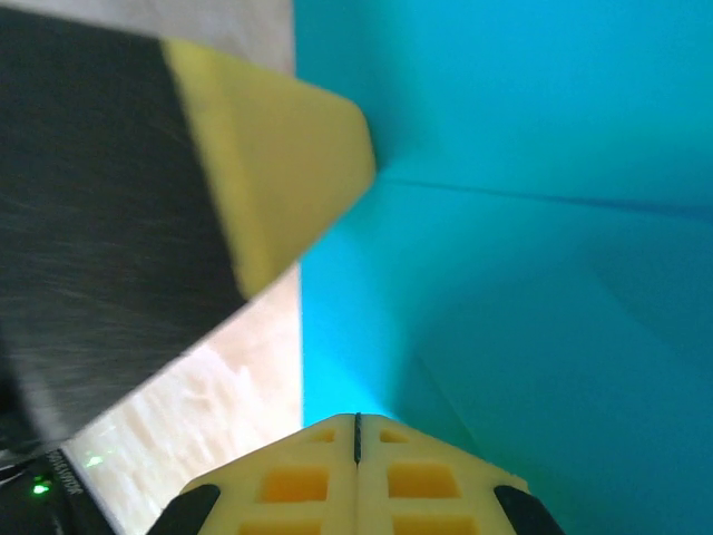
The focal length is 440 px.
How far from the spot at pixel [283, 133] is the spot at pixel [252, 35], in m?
about 0.051 m
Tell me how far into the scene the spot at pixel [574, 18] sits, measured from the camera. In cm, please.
about 6.2 cm
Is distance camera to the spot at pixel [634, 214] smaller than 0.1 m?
yep
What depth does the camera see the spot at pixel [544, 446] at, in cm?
about 8.0 cm
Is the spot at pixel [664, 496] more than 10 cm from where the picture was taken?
nope
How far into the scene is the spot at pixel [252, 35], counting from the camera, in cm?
about 10.1 cm
